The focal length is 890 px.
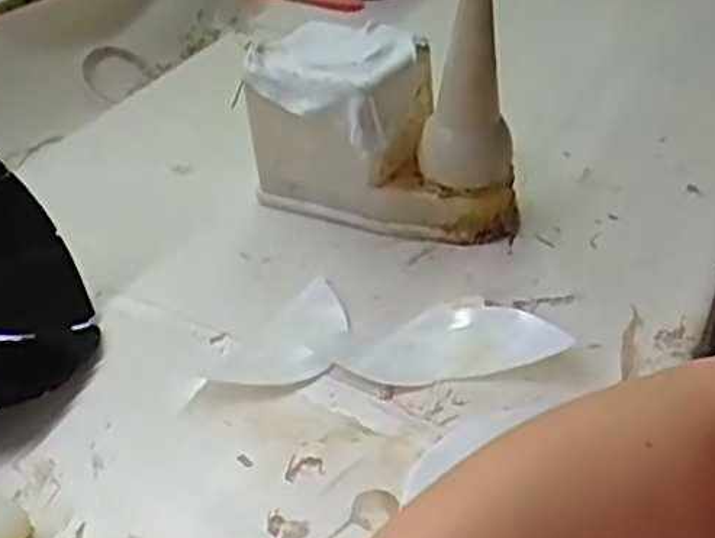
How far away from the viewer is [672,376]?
0.287 metres

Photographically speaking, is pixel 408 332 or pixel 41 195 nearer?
pixel 408 332

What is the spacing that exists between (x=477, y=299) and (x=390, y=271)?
7.1cm

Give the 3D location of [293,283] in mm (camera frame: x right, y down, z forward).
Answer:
(-46, 10, 639)

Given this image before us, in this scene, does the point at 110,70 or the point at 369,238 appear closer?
the point at 369,238

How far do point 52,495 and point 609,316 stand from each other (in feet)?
1.175

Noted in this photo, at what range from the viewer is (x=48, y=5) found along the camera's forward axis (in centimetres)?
89.6

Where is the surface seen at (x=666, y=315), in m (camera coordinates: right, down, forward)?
(0.211, 0.032, 0.603)

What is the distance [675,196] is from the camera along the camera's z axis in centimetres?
71.4

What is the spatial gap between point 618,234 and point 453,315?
0.160 metres

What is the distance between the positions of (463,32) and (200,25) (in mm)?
509

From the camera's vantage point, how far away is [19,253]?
1.938 ft

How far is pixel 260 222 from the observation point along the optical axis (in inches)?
27.40

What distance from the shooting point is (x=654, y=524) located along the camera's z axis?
10.47 inches

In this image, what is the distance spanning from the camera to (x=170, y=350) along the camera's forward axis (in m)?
0.587

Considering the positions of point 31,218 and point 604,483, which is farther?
point 31,218

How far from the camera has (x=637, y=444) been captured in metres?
0.262

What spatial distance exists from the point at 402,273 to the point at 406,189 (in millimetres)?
67

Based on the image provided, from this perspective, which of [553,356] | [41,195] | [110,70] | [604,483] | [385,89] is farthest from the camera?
[110,70]

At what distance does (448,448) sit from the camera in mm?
503

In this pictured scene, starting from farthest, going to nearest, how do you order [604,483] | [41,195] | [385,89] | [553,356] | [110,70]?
[110,70], [41,195], [385,89], [553,356], [604,483]

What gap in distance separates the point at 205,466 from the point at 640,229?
0.371 metres

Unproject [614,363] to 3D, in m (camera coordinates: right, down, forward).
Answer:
(0.159, 0.058, 0.548)
